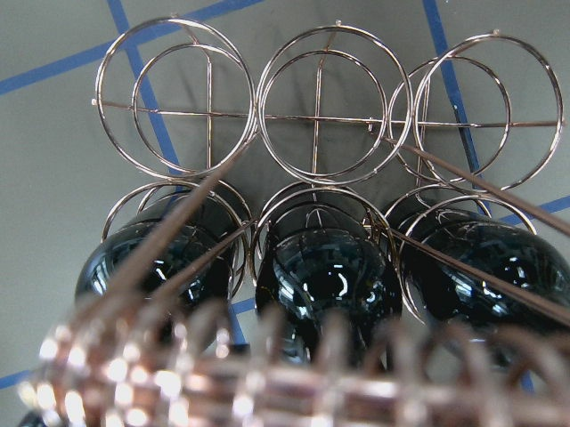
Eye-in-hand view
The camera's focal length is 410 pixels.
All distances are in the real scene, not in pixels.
Find the distance between the point at 338,178 and the point at 175,357. Answer: That's roughly 24.3 cm.
What's farther from the viewpoint: the point at 151,34 or the point at 175,272? Answer: My answer is the point at 151,34.
Point to any bottles, then give the depth in cm. (Use "NOT_FOUND" if it's out of view.) Answer: 325,277, 18.4 cm
